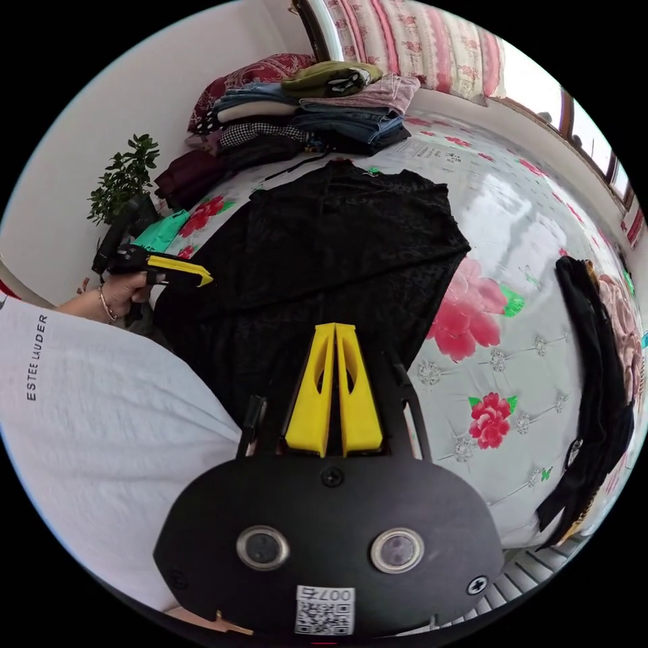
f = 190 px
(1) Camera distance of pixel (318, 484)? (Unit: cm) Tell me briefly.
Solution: 4 centimeters from the camera.
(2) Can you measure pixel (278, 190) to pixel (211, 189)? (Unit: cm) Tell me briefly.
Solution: roughly 47 centimeters
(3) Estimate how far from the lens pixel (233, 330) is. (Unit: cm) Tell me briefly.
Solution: 33 centimeters, roughly.
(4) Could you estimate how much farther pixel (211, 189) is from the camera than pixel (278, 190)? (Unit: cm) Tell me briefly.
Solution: Just about 16 centimeters.
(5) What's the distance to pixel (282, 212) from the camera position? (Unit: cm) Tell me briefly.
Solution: Maybe 44 centimeters.
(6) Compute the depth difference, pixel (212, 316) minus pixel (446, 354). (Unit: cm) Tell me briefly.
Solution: Pixel (212, 316) is farther by 9 centimeters.
